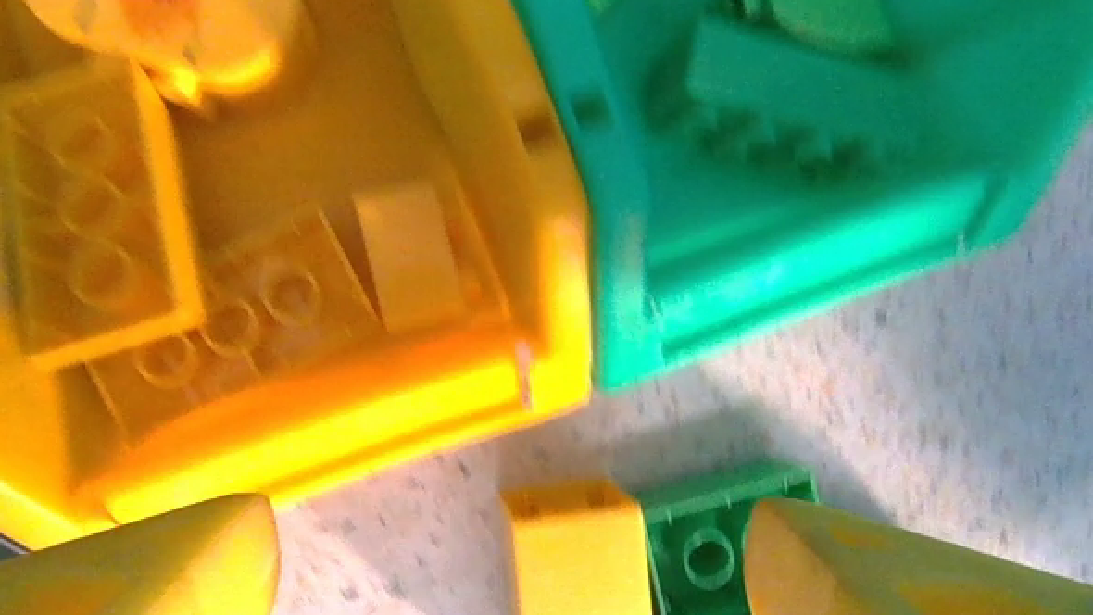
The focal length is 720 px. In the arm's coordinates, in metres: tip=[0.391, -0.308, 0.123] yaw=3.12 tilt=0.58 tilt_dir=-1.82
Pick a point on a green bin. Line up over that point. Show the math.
Green bin: at (871, 236)
Where the gripper would land: (465, 449)
Gap right in the image: about 0.096 m
Gap up in the image: about 0.050 m
Image right, in the arm's axes = (cos(yaw), sin(yaw)) = (cos(3.12), sin(3.12)) = (-1.000, 0.022)
Image up, in the arm's axes = (-sin(yaw), cos(yaw)) = (-0.022, -1.000)
Move = gap right * image right + gap up * image up = 0.096 * (-1.000, 0.022) + 0.050 * (-0.022, -1.000) = (-0.097, -0.048) m
New position = tip + move = (0.391, -0.308) + (-0.097, -0.048) = (0.294, -0.356) m
Distance to move = sqrt((-0.097)^2 + (-0.048)^2) = 0.108 m
Already lined up (within 0.02 m)? 0.108 >= 0.02, so no
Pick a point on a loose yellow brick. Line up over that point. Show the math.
Loose yellow brick: at (578, 584)
Where the gripper would land: (465, 449)
Gap right in the image: about 0.028 m
Gap up in the image: about -0.031 m
Image right, in the arm's axes = (cos(yaw), sin(yaw)) = (cos(3.12), sin(3.12)) = (-1.000, 0.022)
Image up, in the arm's axes = (-sin(yaw), cos(yaw)) = (-0.022, -1.000)
Move = gap right * image right + gap up * image up = 0.028 * (-1.000, 0.022) + (-0.031) * (-0.022, -1.000) = (-0.027, 0.032) m
New position = tip + move = (0.391, -0.308) + (-0.027, 0.032) = (0.364, -0.276) m
Distance to move = sqrt((-0.027)^2 + 0.032^2) = 0.042 m
Already lined up (within 0.02 m)? 0.042 >= 0.02, so no
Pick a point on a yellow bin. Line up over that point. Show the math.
Yellow bin: at (486, 125)
Where the gripper would land: (465, 449)
Gap right in the image: about 0.002 m
Gap up in the image: about 0.067 m
Image right, in the arm's axes = (cos(yaw), sin(yaw)) = (cos(3.12), sin(3.12)) = (-1.000, 0.022)
Image up, in the arm's axes = (-sin(yaw), cos(yaw)) = (-0.022, -1.000)
Move = gap right * image right + gap up * image up = 0.002 * (-1.000, 0.022) + 0.067 * (-0.022, -1.000) = (-0.003, -0.067) m
New position = tip + move = (0.391, -0.308) + (-0.003, -0.067) = (0.388, -0.375) m
Distance to move = sqrt((-0.003)^2 + (-0.067)^2) = 0.067 m
Already lined up (within 0.02 m)? 0.067 >= 0.02, so no
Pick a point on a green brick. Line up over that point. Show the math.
Green brick: at (717, 547)
Where the gripper would land: (465, 449)
Gap right in the image: about 0.067 m
Gap up in the image: about -0.028 m
Image right, in the arm's axes = (cos(yaw), sin(yaw)) = (cos(3.12), sin(3.12)) = (-1.000, 0.022)
Image up, in the arm's axes = (-sin(yaw), cos(yaw)) = (-0.022, -1.000)
Move = gap right * image right + gap up * image up = 0.067 * (-1.000, 0.022) + (-0.028) * (-0.022, -1.000) = (-0.066, 0.029) m
New position = tip + move = (0.391, -0.308) + (-0.066, 0.029) = (0.325, -0.279) m
Distance to move = sqrt((-0.066)^2 + 0.029^2) = 0.072 m
Already lined up (within 0.02 m)? 0.072 >= 0.02, so no
